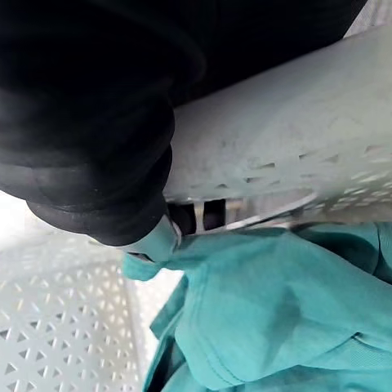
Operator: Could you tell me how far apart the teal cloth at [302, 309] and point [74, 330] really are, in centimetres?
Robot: About 19 cm apart.
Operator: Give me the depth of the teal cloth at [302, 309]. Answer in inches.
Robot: About 4 in.
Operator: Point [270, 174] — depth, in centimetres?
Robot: I'd estimate 9 cm.
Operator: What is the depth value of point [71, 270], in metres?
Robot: It's about 0.22 m away.
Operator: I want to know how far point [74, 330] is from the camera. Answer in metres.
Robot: Roughly 0.21 m.
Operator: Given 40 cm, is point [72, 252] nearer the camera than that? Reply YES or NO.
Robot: YES
